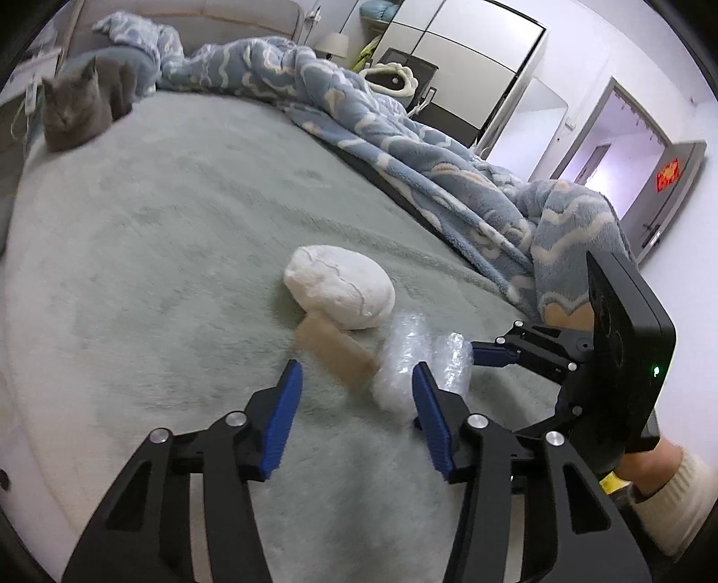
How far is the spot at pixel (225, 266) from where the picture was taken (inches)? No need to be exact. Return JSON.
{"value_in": 7}
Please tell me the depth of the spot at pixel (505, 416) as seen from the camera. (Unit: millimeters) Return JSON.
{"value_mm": 188}
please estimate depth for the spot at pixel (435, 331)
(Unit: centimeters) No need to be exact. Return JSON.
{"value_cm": 23}
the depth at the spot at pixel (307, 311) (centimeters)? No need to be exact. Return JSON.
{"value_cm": 17}
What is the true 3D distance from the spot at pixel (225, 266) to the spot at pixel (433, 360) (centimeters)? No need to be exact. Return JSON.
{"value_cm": 15}
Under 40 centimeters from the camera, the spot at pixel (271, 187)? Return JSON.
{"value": true}
